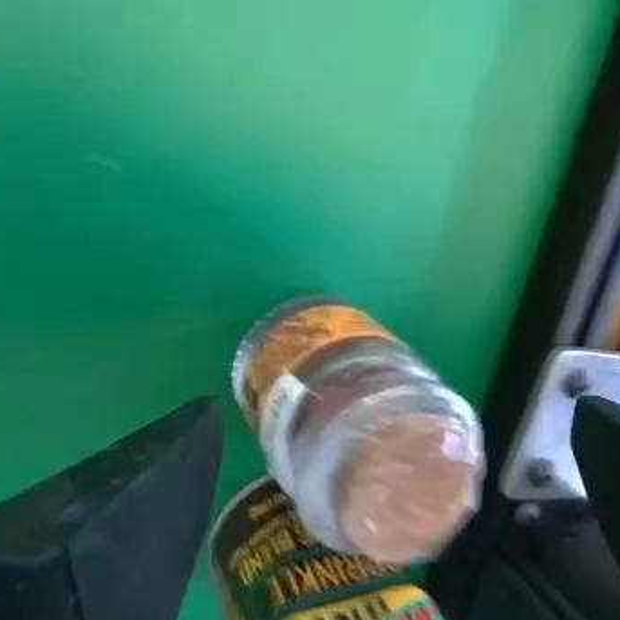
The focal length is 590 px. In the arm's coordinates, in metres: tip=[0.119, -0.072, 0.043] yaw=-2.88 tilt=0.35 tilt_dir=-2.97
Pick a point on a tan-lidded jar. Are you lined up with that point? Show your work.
Tan-lidded jar: at (362, 434)
Spot straight below the gripper: (401, 416)
Gap right in the picture ≈ -0.007 m
Gap up in the picture ≈ -0.003 m
Picture right, in the arm's axes = (cos(yaw), sin(yaw)) = (cos(-2.88), sin(-2.88)) = (-0.966, -0.259)
Picture up, in the arm's axes = (-sin(yaw), cos(yaw)) = (0.259, -0.966)
Move = gap right × picture right + gap up × picture up = -0.007 × (-0.966, -0.259) + (-0.003) × (0.259, -0.966) = (0.006, 0.005) m
Goal = tip + move = (0.119, -0.072) + (0.006, 0.005) = (0.125, -0.067) m
Distance to move = √(0.006² + 0.005²) = 0.008 m
Lined up (within 0.02 m)? 0.008 < 0.02, so yes
